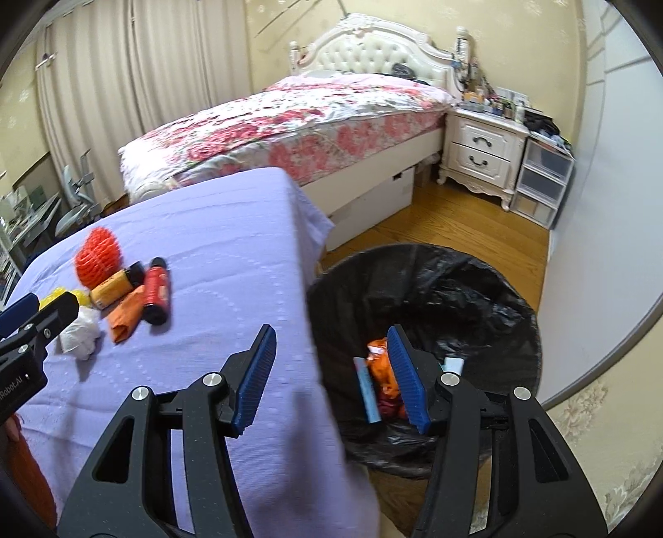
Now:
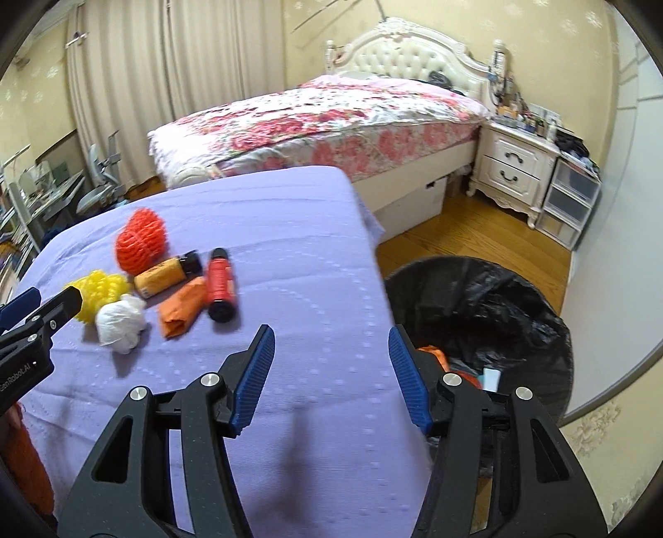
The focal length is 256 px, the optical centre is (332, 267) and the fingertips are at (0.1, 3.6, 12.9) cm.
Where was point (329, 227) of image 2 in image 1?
[257, 227]
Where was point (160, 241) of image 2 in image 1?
[113, 256]
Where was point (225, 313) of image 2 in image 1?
[157, 316]
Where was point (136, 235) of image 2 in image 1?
[92, 253]
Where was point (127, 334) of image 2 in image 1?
[84, 342]
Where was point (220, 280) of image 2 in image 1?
[152, 287]
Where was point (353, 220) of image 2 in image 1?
[281, 218]
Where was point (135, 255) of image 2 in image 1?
[91, 271]
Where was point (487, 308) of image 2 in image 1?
[441, 295]
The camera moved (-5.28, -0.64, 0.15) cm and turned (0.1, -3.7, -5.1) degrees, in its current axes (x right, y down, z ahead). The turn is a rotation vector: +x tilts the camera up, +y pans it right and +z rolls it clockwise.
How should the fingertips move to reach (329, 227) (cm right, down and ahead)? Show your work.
In image 1: (257, 227)
Lens distortion: small
Corrected for the turn = (257, 227) rotated by (-0.1, 3.7, 5.1) degrees = (278, 222)
Disparity in x = 278 - 329 = -51 px
Pixels from centre = 278 - 332 = -54 px
Depth = (focal length × move right - pixels from centre × move ahead) / disparity = (256 × (-5.28) - (-54) × 0.15) / (-51) = (-1351.68 - (-8.1)) / (-51) = -1343.58 / (-51) = 26.3 cm
Right of the camera = (x - centre x) × depth / focal length = (329 - 332) × 26.3 / 256 = -0.3 cm
Down from the camera = (y - centre y) × depth / focal length = (227 - 267) × 26.3 / 256 = -4.1 cm
From the fingertips = (right, down, depth) - fingertips = (-0.3, -4.1, 26.3) - (0.1, 3.6, 12.9) = (-0.4, -7.7, 13.4) cm
Between the fingers? no
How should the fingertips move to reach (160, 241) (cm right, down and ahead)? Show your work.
In image 1: (113, 256)
Lens distortion: too large to triangulate
Depth ≈ 22.8 cm
Right of the camera ≈ -18.5 cm
Down from the camera ≈ -2.7 cm
From the fingertips = (right, down, depth) - fingertips = (-18.5, -2.7, 22.8) - (0.1, 3.6, 12.9) = (-18.6, -6.3, 9.9) cm
Between the fingers? no
